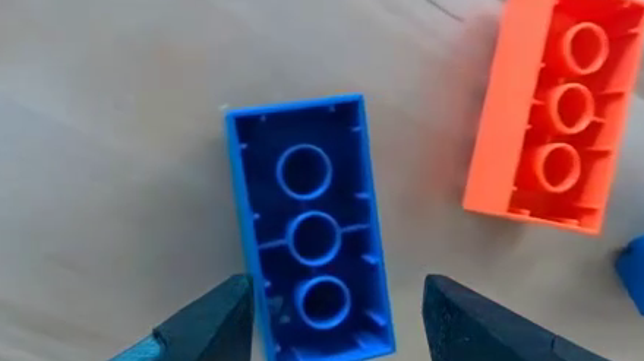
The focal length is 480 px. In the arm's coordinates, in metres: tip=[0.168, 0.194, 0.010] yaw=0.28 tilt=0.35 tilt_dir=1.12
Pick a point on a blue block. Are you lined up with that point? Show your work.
Blue block: pixel (297, 141)
Spot straight below the gripper: (335, 290)
Error right in the image ≈ -0.009 m
Error up in the image ≈ 0.037 m
Image right, in the arm's axes = (cos(yaw), sin(yaw)) = (cos(0.28), sin(0.28)) = (0.961, 0.276)
Image up, in the arm's axes = (-sin(yaw), cos(yaw)) = (-0.276, 0.961)
Move = error right × image right + error up × image up = -0.009 × (0.961, 0.276) + 0.037 × (-0.276, 0.961) = (-0.019, 0.033) m
New position = tip + move = (0.168, 0.194) + (-0.019, 0.033) = (0.149, 0.227) m
Distance to move = √((-0.019)² + 0.033²) = 0.038 m
Lined up (within 0.02 m)? 0.038 ≥ 0.02, so no
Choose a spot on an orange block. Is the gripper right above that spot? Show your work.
Orange block: pixel (574, 22)
Spot straight below the gripper: (335, 290)
Error right in the image ≈ 0.068 m
Error up in the image ≈ 0.070 m
Image right, in the arm's axes = (cos(yaw), sin(yaw)) = (cos(0.28), sin(0.28)) = (0.961, 0.276)
Image up, in the arm's axes = (-sin(yaw), cos(yaw)) = (-0.276, 0.961)
Move = error right × image right + error up × image up = 0.068 × (0.961, 0.276) + 0.070 × (-0.276, 0.961) = (0.046, 0.086) m
New position = tip + move = (0.168, 0.194) + (0.046, 0.086) = (0.214, 0.280) m
Distance to move = √(0.046² + 0.086²) = 0.098 m
Lined up (within 0.02 m)? 0.098 ≥ 0.02, so no
